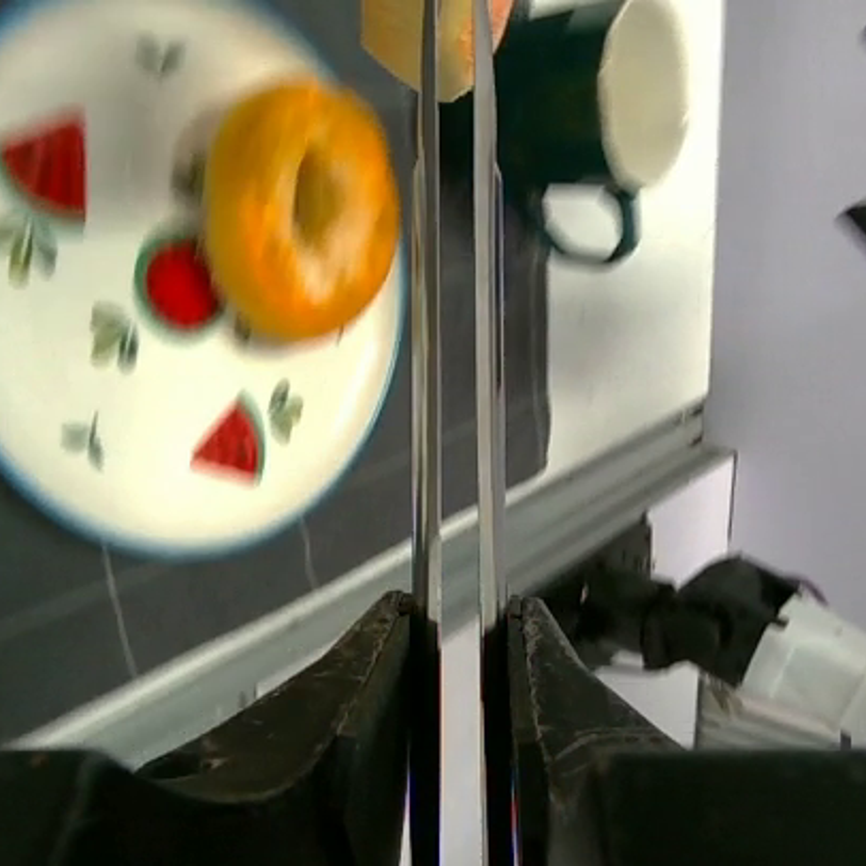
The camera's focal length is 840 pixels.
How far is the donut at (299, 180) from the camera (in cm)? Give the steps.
True size ≈ 9.6 cm
Opposite edges: (301, 79), (301, 340)
Size in the image = 340 - 79 = 261 px
Depth = focal length · true size / size in the image = 840 · 9.6 / 261 = 30.9 cm
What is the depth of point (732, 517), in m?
0.87
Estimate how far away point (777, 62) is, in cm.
70.3
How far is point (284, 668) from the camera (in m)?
0.41
